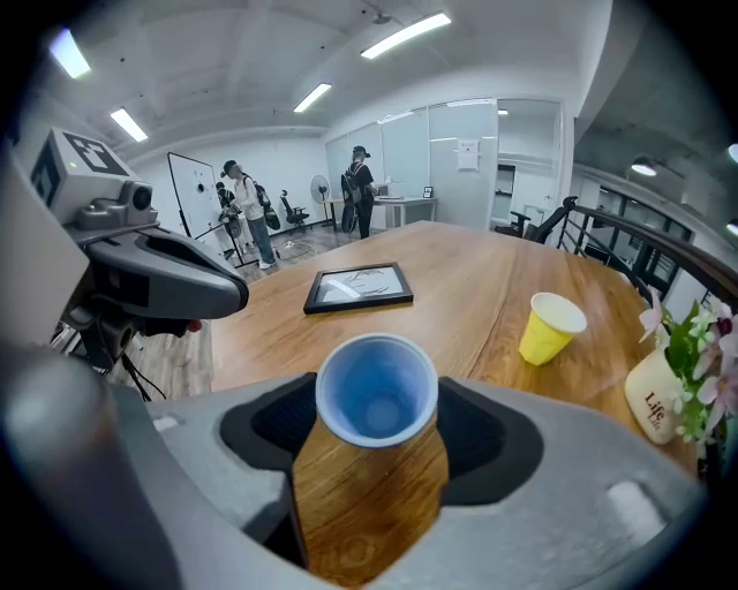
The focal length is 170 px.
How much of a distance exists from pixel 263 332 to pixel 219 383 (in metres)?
0.113

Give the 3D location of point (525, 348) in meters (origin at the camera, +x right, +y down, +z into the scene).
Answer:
(0.210, 0.077, 0.187)

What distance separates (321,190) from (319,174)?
0.553 meters

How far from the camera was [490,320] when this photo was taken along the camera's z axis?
0.840 feet

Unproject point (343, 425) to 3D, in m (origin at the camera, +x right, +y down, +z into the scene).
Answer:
(-0.017, 0.079, 0.088)

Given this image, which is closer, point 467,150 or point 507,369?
point 507,369

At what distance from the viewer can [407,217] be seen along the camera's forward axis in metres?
3.398

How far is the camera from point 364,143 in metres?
3.309

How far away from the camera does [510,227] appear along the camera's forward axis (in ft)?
6.230

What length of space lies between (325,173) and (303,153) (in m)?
0.883

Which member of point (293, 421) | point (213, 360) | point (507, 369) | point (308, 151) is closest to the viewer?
point (293, 421)

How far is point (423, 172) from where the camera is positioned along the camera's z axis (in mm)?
2766

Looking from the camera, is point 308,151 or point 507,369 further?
point 308,151

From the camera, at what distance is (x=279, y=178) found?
3989 millimetres

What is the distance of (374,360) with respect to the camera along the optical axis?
0.115 meters

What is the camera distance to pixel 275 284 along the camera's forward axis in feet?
1.433

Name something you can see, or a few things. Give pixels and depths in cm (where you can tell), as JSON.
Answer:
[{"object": "blue cup", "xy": [377, 406], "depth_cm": 11.8}, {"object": "yellow cup", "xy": [551, 330]}, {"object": "table", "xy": [484, 287], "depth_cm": 33.6}]

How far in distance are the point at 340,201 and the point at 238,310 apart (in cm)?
417.4
